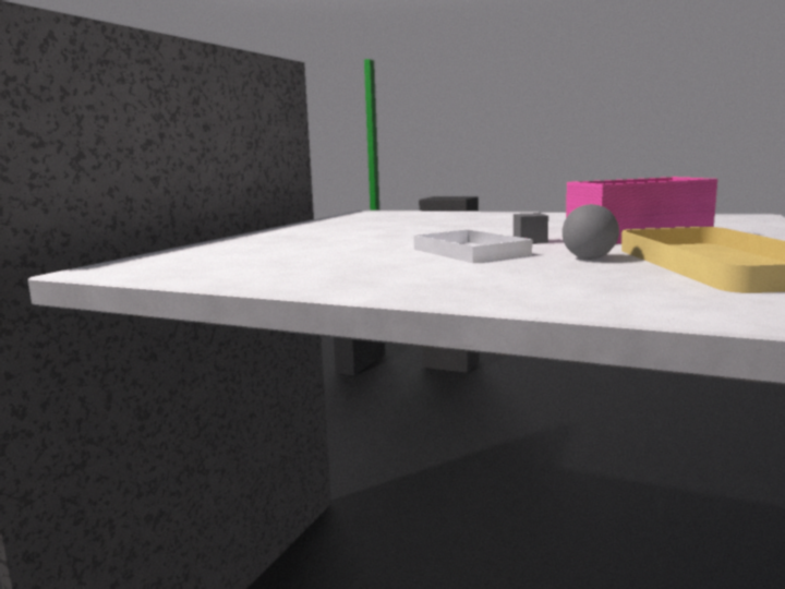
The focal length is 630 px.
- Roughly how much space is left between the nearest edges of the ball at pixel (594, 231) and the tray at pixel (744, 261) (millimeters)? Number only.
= 22
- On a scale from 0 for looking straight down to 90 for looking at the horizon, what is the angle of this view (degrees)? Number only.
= 77
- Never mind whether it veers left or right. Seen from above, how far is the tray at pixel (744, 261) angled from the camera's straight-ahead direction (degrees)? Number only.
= 1
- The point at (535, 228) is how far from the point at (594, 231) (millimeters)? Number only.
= 147
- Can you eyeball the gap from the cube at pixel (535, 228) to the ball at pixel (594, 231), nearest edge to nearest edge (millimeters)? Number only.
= 90
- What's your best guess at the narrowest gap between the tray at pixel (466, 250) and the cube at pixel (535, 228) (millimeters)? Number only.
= 41
